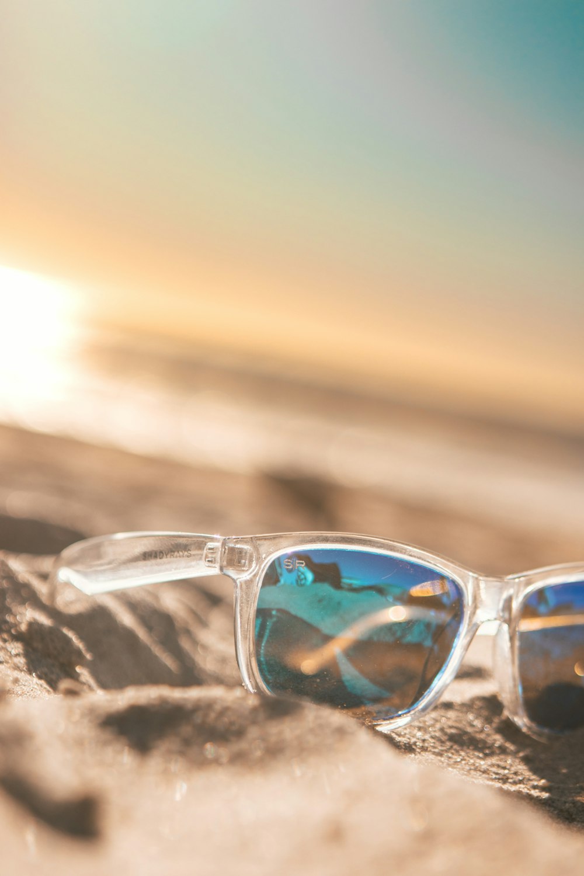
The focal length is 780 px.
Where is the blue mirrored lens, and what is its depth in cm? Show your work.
Location: (355, 628)
Edge pixels: (256, 623), (457, 633)
Apparent size = √((457 - 256)² + (633 - 623)²) = 201 px
True size ≈ 5.3 cm
Distance from the camera = focal length × true size / apparent size = 780 × 5.3 / 201 = 20.6 cm
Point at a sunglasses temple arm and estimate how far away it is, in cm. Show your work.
Location: (136, 560)
Edge pixels: (52, 569), (220, 552)
Apparent size = √((220 - 52)² + (569 - 552)²) = 169 px
True size ≈ 4.5 cm
Distance from the camera = focal length × true size / apparent size = 780 × 4.5 / 169 = 20.8 cm
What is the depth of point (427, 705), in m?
0.207
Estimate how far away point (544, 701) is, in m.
0.221
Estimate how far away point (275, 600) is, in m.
0.202
